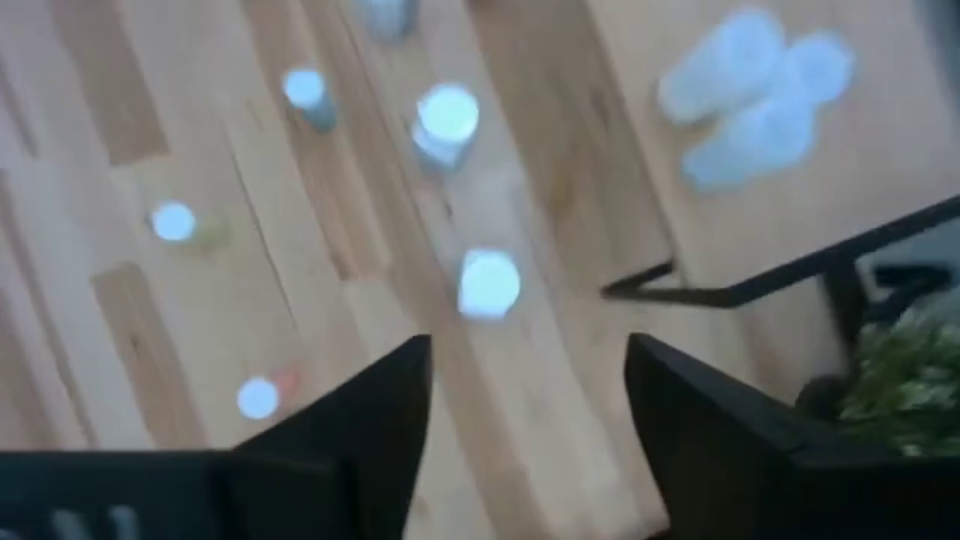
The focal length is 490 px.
(1) How far forward along the gripper's axis does the white bottle at pixel (722, 74) sit relative to the gripper's fingertips?
Solution: Approx. 15.8 centimetres
(2) Align with the white cap at pixel (258, 396): left or right?
Solution: Left
(3) Compute the lateral displacement of the white bottle at pixel (722, 74) from the center of the fingertips.
Solution: Right: 10.3 centimetres
(4) What forward distance along the gripper's pointing direction separates the fingertips from the white cap at pixel (258, 396)?
Solution: Approx. 18.1 centimetres
(5) Teleop check: in the wrist view, should I jog up or down to line up with the white cap at pixel (258, 396), and how far?
Solution: Down: 13.6 centimetres
(6) Tool frame: the white bottle at pixel (722, 74)'s up/down offset from the tool axis?
Solution: Up: 6.5 centimetres
